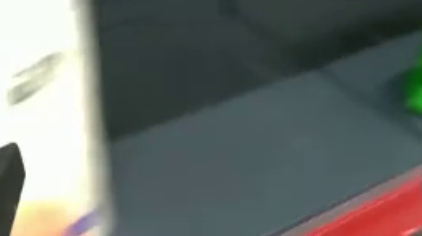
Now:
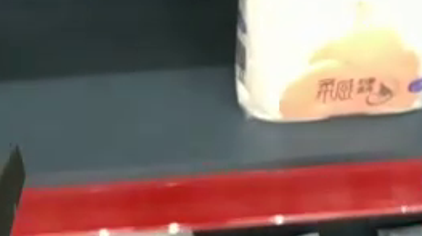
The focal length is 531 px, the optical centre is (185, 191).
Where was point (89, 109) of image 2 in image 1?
out of view
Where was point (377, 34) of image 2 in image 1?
out of view
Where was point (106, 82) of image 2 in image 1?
out of view
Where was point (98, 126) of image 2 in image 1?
out of view
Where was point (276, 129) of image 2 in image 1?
out of view
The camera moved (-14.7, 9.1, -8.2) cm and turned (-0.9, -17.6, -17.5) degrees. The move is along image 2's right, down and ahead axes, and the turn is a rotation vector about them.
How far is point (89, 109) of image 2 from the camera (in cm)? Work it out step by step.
In image 1: out of view, so can't triangulate
Depth by eye: about 44.3 cm
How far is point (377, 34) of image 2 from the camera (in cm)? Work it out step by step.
In image 1: out of view, so can't triangulate
Depth by eye: about 36.5 cm
